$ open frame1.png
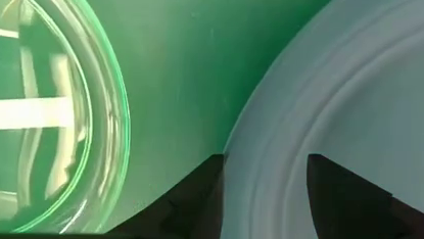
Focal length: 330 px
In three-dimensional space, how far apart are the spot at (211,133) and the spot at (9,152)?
8.4 centimeters
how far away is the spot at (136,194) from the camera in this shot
15.1 centimeters
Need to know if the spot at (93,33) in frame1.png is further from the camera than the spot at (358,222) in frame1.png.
yes
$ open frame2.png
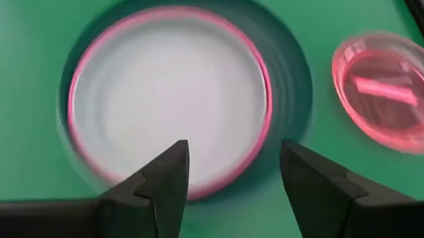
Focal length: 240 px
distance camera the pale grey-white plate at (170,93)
23.8 centimeters
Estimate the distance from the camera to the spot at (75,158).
20.3 centimeters
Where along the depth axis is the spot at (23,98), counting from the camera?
25.1 centimeters
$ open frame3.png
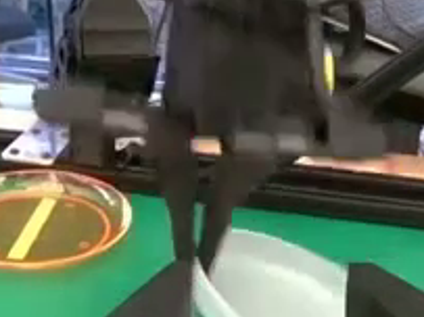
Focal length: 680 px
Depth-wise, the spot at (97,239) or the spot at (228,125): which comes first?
the spot at (228,125)
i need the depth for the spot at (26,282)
48.4 centimeters
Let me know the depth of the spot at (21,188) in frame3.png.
60.0 centimeters
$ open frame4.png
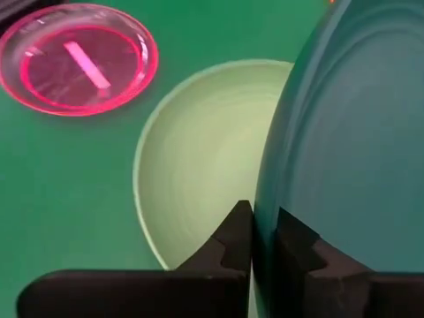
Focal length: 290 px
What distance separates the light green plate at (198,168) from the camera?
26.7 centimeters
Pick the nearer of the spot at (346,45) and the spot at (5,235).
the spot at (346,45)
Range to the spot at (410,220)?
13.9 centimeters
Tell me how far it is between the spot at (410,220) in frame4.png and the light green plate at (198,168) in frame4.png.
17.2 centimeters
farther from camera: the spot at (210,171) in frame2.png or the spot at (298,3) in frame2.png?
the spot at (298,3) in frame2.png
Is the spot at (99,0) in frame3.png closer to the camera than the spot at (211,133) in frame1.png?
no
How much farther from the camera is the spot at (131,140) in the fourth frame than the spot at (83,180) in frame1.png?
14.4 centimeters
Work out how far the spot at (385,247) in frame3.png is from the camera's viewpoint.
57.0 centimeters
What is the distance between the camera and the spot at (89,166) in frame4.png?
27.4 centimeters
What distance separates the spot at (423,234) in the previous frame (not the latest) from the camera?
59.5 centimeters
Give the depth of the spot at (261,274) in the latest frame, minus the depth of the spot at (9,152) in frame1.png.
-5.7 centimeters
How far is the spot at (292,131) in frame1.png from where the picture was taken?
13.2 centimeters
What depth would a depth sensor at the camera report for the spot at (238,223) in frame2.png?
22.8 centimeters
